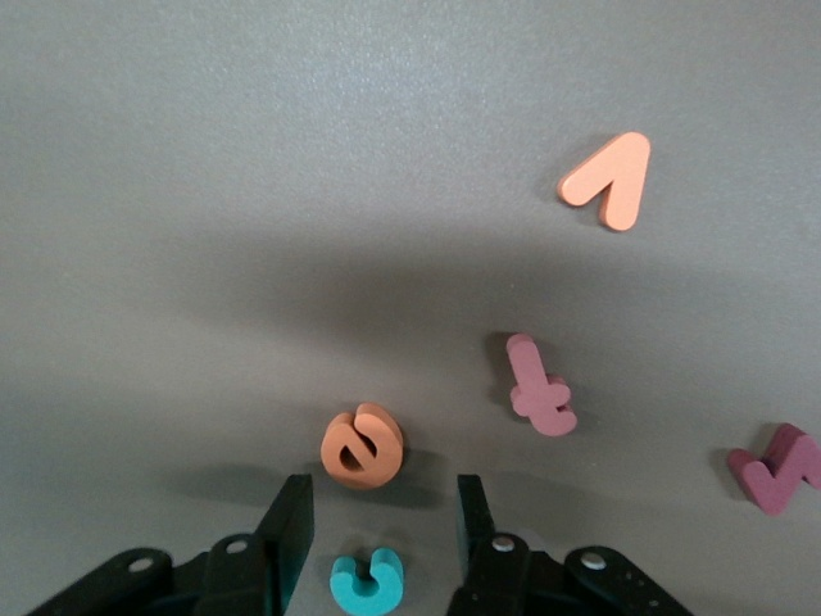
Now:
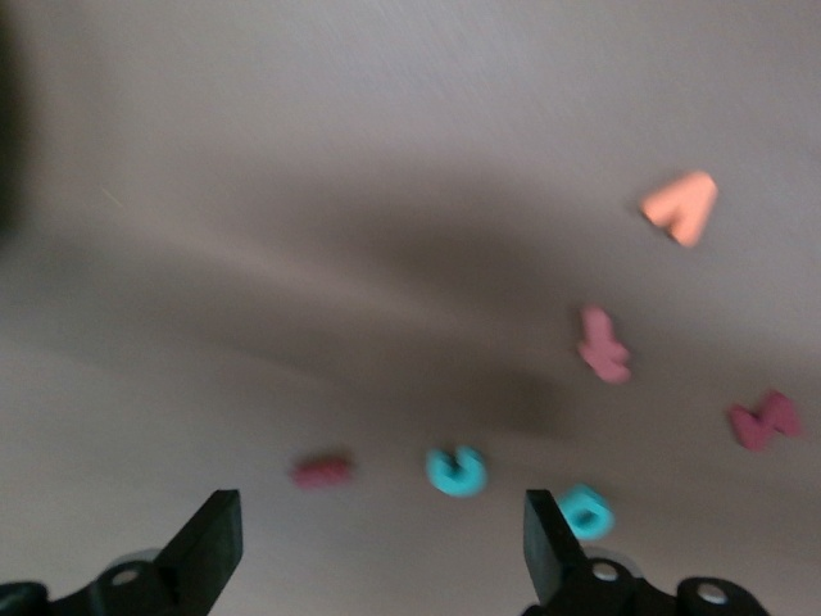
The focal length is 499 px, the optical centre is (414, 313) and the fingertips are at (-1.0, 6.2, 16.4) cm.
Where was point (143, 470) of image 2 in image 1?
out of view
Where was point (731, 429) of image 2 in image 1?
[737, 484]
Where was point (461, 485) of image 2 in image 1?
[373, 603]
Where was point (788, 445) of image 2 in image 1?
out of view
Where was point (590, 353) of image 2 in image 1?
[522, 401]
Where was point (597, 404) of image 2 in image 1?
[542, 468]
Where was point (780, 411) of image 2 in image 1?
[801, 452]
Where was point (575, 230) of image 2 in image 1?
[471, 230]
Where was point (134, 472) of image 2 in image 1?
out of view
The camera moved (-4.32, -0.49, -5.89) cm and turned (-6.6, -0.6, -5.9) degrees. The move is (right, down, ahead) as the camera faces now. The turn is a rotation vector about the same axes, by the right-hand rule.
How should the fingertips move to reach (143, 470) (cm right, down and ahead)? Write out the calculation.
Match in image 1: out of view, so can't triangulate
Estimated depth ≈ 25.3 cm
Right of the camera ≈ -13.9 cm
Down from the camera ≈ 8.0 cm
From the fingertips = (right, down, depth) - fingertips = (-13.9, 8.0, 25.3) - (-1.0, 6.2, 16.4) = (-12.9, 1.8, 8.9) cm
Is that point where the fingertips would close? no
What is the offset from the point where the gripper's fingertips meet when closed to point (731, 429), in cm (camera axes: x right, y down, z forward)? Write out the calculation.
Match in image 1: (737, 484)
Lens distortion: small
Without the rotation = (737, 484) rotated by (6.6, 0.6, 5.9) degrees = (717, 454)
Parallax in y = 454 - 429 = 25 px
Pixels from centre = 454 - 313 = 141 px
Depth = (focal length · move down - pixels from centre · move ahead) / parallax = (499 · (-0.49) - 141 · (-5.89)) / 25 = (-244.51 - (-830.49)) / 25 = 585.98 / 25 = 23.4 cm
Right of the camera ≈ 15.1 cm
Down from the camera ≈ 5.5 cm
From the fingertips = (right, down, depth) - fingertips = (15.1, 5.5, 23.4) - (-1.0, 6.2, 16.4) = (16.1, -0.7, 7.0) cm
Is that point where the fingertips would close? no
